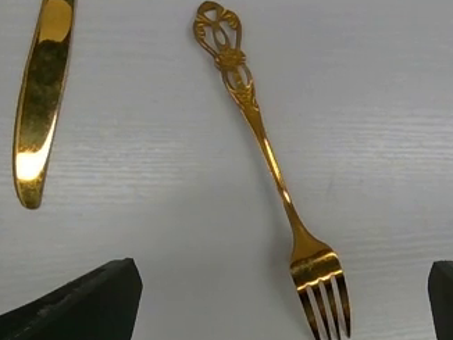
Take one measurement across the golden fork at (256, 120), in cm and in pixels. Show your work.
Actual size ≈ 19.2 cm
Endpoints: (209, 2), (340, 332)
Size in the image = √((340 − 209)² + (332 − 2)²) = 355 px
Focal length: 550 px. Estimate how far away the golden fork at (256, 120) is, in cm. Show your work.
Distance = focal length × actual size ÷ size in the image = 550 × 19.2 ÷ 355 = 29.7 cm
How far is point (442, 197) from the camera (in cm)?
32.0
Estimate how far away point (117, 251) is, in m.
0.285
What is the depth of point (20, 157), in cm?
27.1
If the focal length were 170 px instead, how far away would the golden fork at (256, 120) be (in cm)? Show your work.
Distance = focal length × actual size ÷ size in the image = 170 × 19.2 ÷ 355 = 9.2 cm
